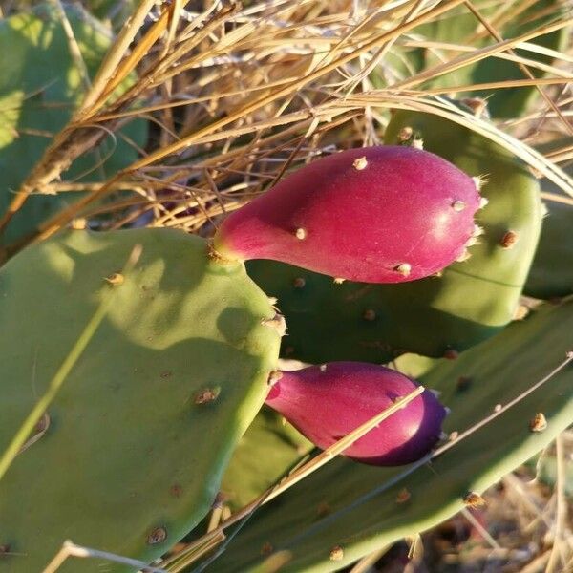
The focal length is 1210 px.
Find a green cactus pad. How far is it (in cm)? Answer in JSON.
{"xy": [437, 484], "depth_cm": 31.4}
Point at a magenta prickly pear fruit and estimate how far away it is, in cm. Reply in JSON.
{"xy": [360, 216], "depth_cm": 30.2}
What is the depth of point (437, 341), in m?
0.37
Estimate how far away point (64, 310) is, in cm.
32.9
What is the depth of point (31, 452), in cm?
31.7
